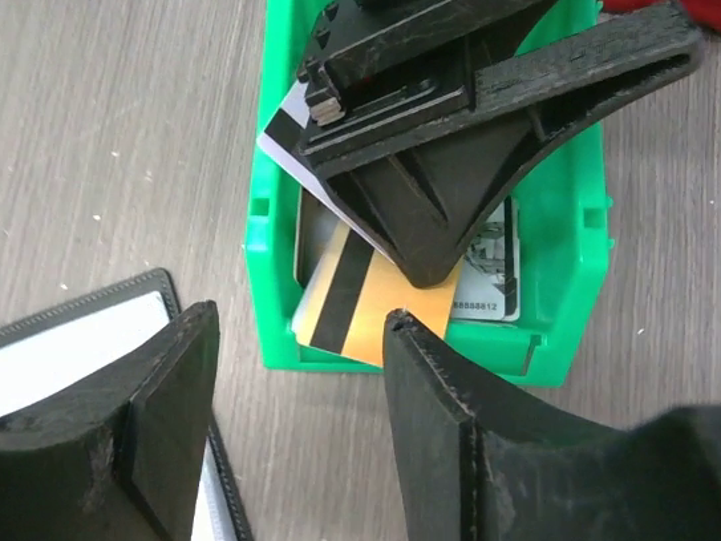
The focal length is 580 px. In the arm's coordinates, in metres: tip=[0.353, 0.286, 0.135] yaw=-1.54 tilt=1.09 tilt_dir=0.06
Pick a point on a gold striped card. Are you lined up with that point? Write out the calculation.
Gold striped card: at (356, 290)
Spot straight below the gripper: (313, 339)
Error right in the picture ≈ 0.018 m
Error up in the picture ≈ 0.018 m
Picture right, in the arm's axes = (cos(yaw), sin(yaw)) = (cos(-1.54), sin(-1.54)) = (0.031, -1.000)
Picture up, in the arm's axes = (-sin(yaw), cos(yaw)) = (1.000, 0.031)
Move = error right × picture right + error up × picture up = 0.018 × (0.031, -1.000) + 0.018 × (1.000, 0.031) = (0.019, -0.017) m
Goal = tip + move = (0.353, 0.286) + (0.019, -0.017) = (0.372, 0.269) m
Length of the move = √(0.019² + (-0.017)²) = 0.025 m
Lined up (within 0.02 m)? 0.025 ≥ 0.02, so no
